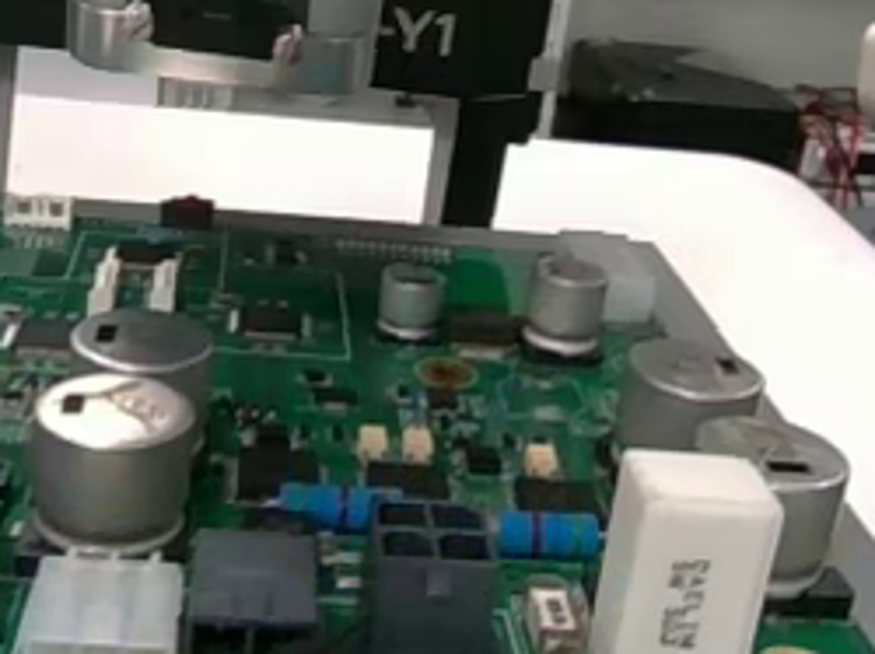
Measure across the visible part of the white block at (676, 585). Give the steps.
Actual size ≈ 1.6 cm
Edges: (604, 572), (763, 601)
Size in pixels = √((763 − 604)² + (601 − 572)²) = 162 px
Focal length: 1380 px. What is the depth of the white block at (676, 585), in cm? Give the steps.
Distance = focal length × actual size / size in pixels = 1380 × 1.6 / 162 = 13.6 cm
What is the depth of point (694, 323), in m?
0.23
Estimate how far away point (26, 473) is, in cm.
17.1
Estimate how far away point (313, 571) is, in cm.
14.0
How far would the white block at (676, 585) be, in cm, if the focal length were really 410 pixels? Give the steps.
Distance = focal length × actual size / size in pixels = 410 × 1.6 / 162 = 4.0 cm
